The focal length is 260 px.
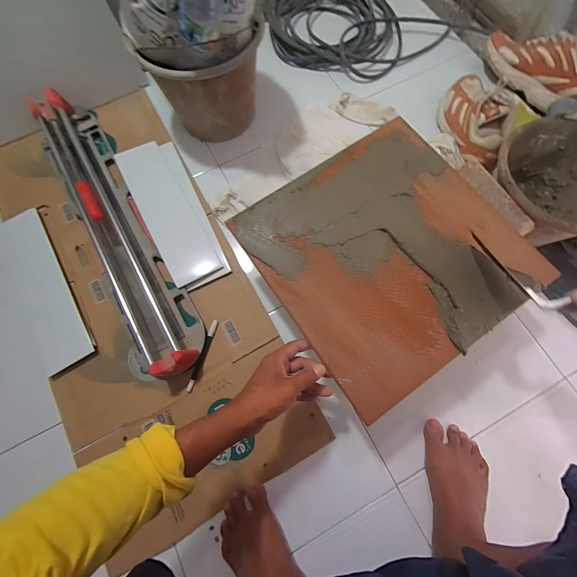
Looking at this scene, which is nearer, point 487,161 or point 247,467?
point 247,467

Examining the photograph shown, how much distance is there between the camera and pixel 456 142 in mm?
631

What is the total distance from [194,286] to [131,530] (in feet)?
1.346

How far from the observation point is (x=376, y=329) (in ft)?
1.360

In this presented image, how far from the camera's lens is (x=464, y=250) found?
17.33 inches

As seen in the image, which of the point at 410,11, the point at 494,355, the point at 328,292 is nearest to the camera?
the point at 328,292

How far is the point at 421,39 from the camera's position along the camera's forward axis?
0.768 m

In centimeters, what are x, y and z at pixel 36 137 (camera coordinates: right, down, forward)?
(-67.2, -40.4, 70.5)

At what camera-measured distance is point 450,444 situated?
19.12 inches

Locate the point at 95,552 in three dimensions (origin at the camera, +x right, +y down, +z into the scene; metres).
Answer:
(-0.164, 0.225, 0.225)

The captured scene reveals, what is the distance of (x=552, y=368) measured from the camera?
0.536 m

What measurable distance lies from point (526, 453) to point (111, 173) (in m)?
1.089

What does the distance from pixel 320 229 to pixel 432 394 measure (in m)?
0.393

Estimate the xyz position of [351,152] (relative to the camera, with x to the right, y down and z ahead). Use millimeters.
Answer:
(118, -254, 493)

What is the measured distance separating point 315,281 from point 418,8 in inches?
37.88

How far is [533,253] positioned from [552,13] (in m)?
0.822

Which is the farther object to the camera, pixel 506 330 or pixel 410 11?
pixel 410 11

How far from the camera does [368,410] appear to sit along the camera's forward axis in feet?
1.265

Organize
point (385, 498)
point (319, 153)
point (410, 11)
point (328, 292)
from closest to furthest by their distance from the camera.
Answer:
1. point (328, 292)
2. point (385, 498)
3. point (319, 153)
4. point (410, 11)

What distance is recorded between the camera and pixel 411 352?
405 mm

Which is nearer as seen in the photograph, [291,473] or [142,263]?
[291,473]

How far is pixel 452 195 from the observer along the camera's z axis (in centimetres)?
47.1

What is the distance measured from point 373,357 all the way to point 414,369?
0.209 feet
